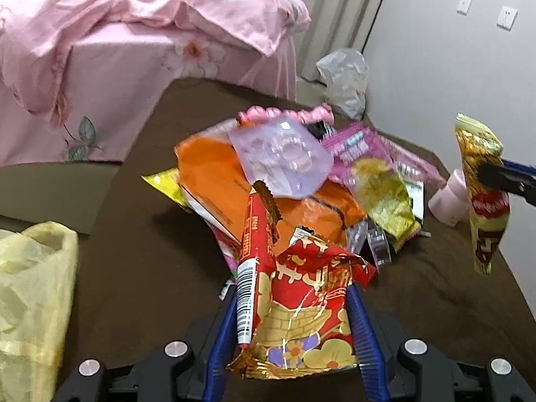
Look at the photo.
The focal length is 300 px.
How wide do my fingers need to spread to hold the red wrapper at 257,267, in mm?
15

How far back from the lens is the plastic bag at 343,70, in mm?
1646

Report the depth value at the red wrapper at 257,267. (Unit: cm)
11.6

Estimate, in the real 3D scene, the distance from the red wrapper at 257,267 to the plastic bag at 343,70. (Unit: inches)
71.9

